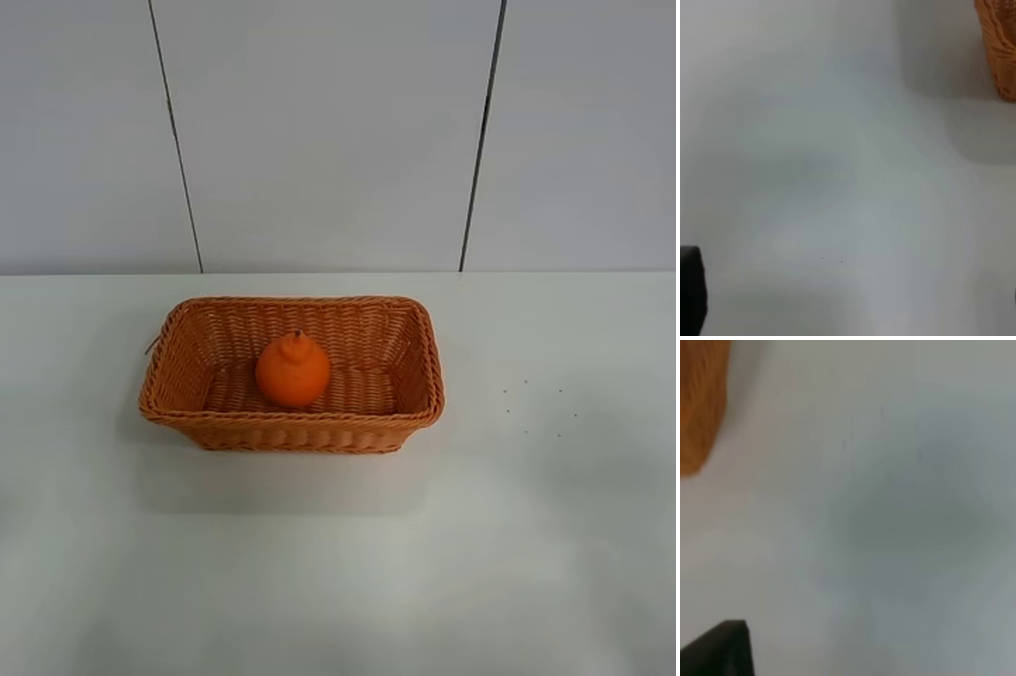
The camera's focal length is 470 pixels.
Distance, please: fingertips to the basket at (692, 404).

Around 355 millimetres.

